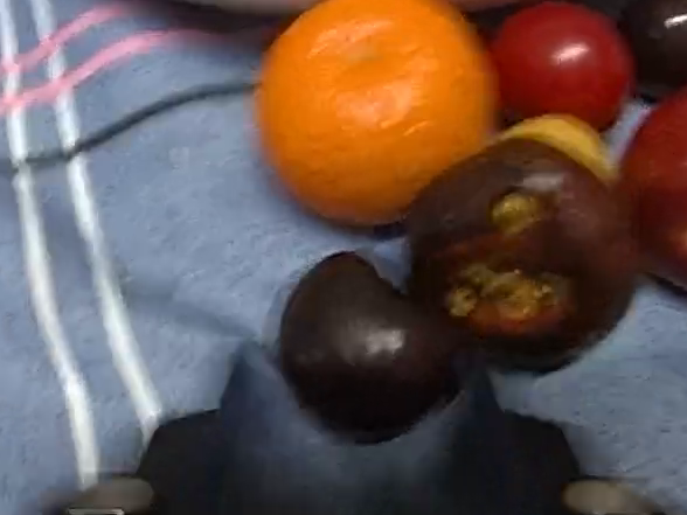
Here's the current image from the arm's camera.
**After rotating this photo by 360 degrees, is the mangosteen to the left or right of the tangerine at column 374, row 104?**
right

**If you covered the left half of this photo with your hand, would most of the mangosteen still be visible?**
yes

